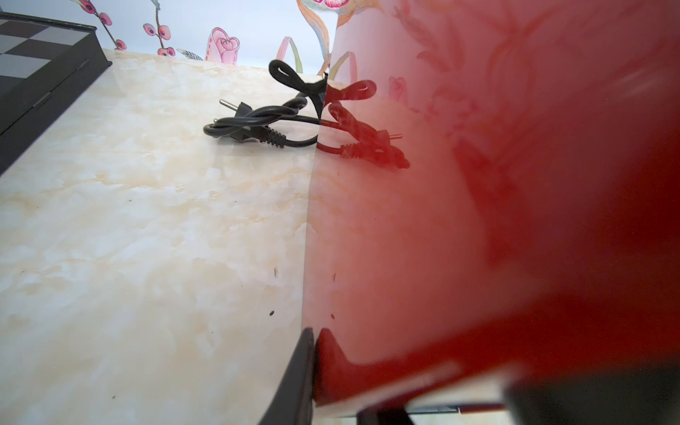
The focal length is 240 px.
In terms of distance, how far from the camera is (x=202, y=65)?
0.35 meters

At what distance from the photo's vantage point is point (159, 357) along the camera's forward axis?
137 millimetres

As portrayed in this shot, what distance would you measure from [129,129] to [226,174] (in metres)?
0.11

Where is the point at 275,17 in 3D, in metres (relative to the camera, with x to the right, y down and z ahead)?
(-0.093, -0.269, 0.360)

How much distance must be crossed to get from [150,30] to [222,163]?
27.0 cm

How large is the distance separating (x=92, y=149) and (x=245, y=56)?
261 mm

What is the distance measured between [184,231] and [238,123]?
0.354ft

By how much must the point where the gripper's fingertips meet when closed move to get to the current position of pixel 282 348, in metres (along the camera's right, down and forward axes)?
(-0.035, 0.034, 0.057)

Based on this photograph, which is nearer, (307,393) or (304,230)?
(307,393)

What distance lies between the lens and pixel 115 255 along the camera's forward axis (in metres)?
0.17

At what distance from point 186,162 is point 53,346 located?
0.495 feet

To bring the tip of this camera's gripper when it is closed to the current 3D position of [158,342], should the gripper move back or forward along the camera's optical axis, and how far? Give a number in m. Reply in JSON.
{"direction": "forward", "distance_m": 0.047}

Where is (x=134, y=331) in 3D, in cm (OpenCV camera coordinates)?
(-12.1, 7.0, 14.3)

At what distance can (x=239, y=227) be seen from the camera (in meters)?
0.20

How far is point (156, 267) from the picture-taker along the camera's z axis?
0.548ft

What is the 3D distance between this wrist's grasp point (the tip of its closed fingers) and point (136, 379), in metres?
0.12

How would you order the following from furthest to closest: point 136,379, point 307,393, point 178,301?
point 178,301, point 136,379, point 307,393

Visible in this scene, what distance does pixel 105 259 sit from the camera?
164 millimetres

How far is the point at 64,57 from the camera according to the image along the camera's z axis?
23.8cm

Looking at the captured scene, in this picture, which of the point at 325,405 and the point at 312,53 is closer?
the point at 325,405

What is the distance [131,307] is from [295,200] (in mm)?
136

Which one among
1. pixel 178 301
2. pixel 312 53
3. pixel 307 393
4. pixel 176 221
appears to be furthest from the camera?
pixel 312 53

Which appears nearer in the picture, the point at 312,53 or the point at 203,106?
the point at 203,106

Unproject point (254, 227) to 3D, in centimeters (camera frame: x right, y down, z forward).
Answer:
(-7.0, 1.6, 20.2)

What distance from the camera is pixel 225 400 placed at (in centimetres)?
13.2

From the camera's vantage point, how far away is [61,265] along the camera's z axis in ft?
0.51

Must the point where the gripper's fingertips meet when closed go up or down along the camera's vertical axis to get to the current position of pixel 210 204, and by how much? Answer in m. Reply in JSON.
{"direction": "up", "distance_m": 0.052}
